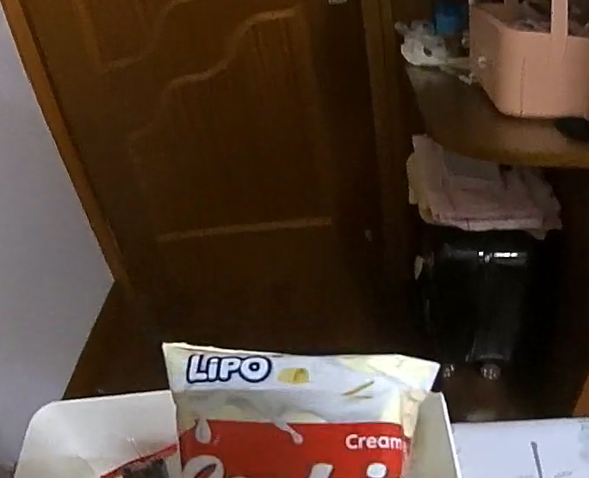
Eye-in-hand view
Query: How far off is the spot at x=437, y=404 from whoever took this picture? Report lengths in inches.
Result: I'd estimate 12.9 in.
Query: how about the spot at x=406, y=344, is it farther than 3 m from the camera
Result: no
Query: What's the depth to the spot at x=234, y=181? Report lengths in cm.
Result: About 143.8 cm from the camera.
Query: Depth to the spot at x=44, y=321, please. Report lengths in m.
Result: That's 1.245 m.
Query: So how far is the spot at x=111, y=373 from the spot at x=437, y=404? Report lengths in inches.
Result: My estimate is 50.1 in.
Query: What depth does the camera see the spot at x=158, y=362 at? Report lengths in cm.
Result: The depth is 141.4 cm.
